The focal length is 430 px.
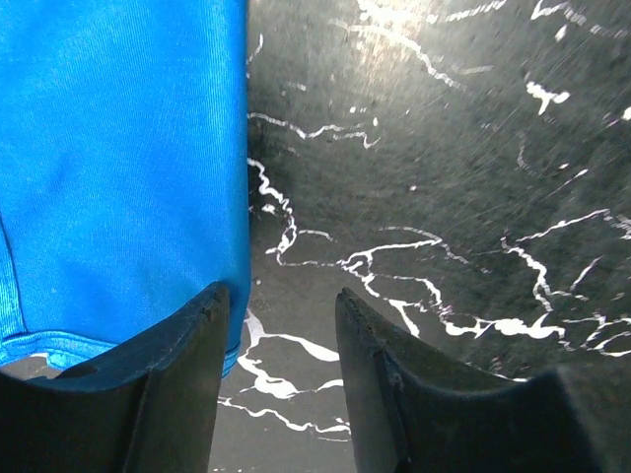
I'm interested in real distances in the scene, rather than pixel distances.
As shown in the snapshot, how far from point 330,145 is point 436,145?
0.038 meters

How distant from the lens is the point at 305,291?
6.91 inches

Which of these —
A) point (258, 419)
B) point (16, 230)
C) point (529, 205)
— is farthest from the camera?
point (258, 419)

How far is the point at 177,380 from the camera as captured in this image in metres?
0.077

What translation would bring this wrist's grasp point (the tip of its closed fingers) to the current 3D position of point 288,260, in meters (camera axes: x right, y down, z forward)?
(0.002, -0.010, 0.020)

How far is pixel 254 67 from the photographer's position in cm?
13.6

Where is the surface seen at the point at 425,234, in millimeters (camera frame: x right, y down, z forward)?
(43, -1, 171)

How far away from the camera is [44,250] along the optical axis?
0.465ft

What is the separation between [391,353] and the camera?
0.283 ft

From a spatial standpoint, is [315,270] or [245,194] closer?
[245,194]

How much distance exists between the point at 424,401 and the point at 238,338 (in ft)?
0.404

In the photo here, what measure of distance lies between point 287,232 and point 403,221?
0.045 m

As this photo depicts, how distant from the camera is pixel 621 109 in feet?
0.525

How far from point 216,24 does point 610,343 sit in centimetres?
22.4

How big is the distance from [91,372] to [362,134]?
0.114m

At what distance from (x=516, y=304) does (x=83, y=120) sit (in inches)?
7.33

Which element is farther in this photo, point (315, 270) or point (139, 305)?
point (315, 270)

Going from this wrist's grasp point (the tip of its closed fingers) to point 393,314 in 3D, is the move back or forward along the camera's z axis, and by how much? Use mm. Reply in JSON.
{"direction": "forward", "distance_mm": 38}

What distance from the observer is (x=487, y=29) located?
141 mm

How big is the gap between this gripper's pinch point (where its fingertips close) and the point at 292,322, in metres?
0.038

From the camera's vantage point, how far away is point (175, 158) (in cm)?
13.5

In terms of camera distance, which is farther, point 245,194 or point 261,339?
point 261,339

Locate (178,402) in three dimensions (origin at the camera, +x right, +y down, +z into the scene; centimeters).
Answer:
(-2.6, 3.1, 7.8)

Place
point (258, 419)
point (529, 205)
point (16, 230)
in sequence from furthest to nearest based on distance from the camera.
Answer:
point (258, 419), point (529, 205), point (16, 230)

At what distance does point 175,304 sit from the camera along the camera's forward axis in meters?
0.151

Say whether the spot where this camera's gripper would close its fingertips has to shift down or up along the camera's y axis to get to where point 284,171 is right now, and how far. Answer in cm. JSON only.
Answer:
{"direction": "up", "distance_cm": 4.2}

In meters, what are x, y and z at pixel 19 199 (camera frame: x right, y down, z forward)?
(-0.099, -0.012, 0.135)
